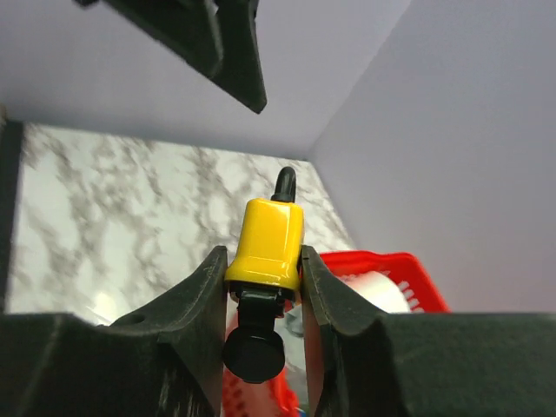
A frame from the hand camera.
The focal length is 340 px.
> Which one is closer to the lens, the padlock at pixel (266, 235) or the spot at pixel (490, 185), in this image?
Going with the padlock at pixel (266, 235).
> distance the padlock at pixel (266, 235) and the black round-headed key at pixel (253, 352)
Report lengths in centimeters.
Just about 4.0 centimeters.
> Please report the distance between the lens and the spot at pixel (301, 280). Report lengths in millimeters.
126 millimeters.
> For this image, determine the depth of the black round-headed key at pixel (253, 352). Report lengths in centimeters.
Somewhere near 11.5 centimeters.
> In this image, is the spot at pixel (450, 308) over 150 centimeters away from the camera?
Nope.
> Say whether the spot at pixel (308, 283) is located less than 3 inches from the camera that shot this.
Nope.
